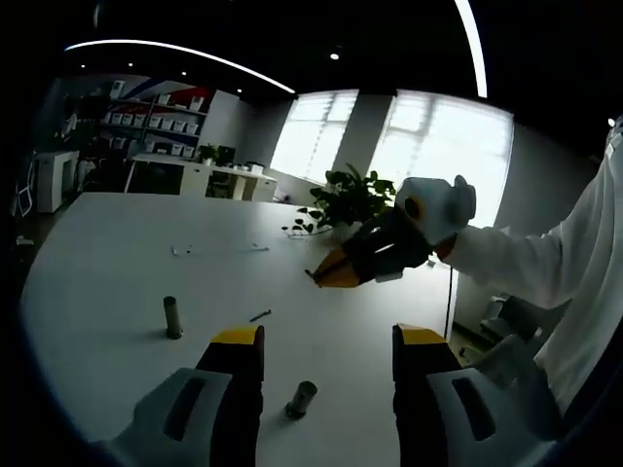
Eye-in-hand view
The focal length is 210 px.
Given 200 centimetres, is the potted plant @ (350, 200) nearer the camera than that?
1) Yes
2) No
1
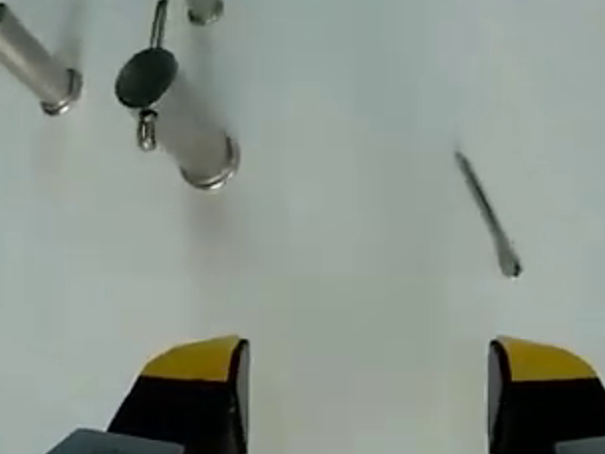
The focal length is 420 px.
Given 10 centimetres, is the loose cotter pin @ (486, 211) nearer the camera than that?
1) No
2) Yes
1
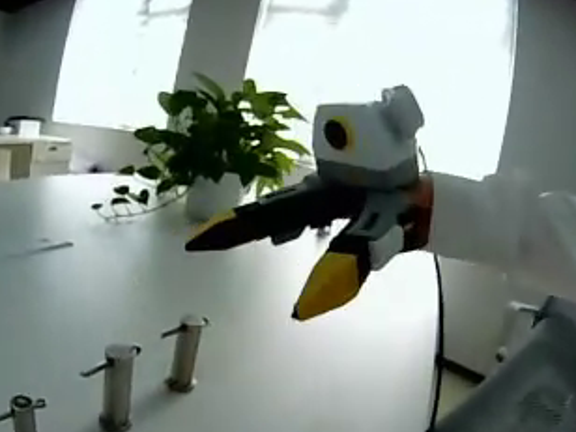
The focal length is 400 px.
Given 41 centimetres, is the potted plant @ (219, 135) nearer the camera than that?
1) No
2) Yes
1
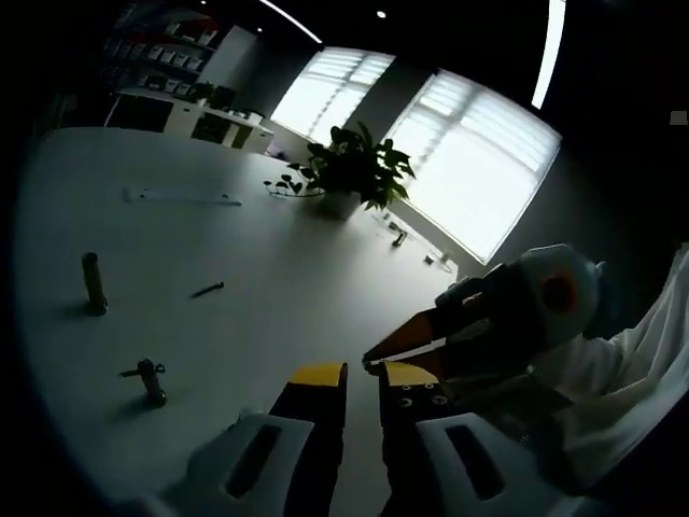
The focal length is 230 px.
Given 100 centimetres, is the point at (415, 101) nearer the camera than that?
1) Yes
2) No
2
